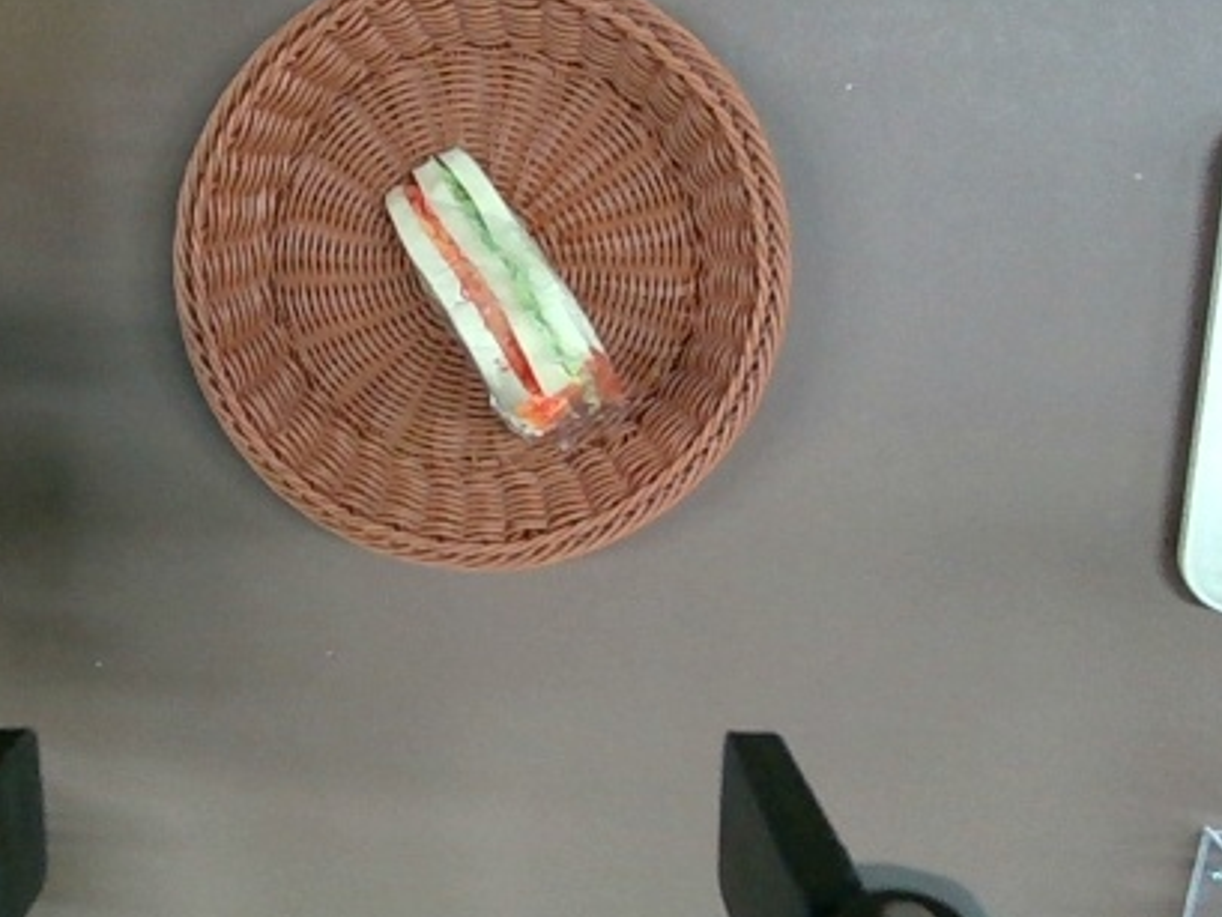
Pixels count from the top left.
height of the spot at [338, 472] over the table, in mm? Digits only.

35

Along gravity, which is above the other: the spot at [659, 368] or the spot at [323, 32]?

spot at [323, 32]

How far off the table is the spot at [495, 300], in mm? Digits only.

95

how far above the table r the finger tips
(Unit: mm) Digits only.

453

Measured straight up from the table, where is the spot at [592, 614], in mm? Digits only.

0

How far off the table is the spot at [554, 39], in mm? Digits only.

24

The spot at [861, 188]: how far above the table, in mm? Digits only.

0

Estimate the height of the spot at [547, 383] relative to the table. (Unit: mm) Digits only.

124

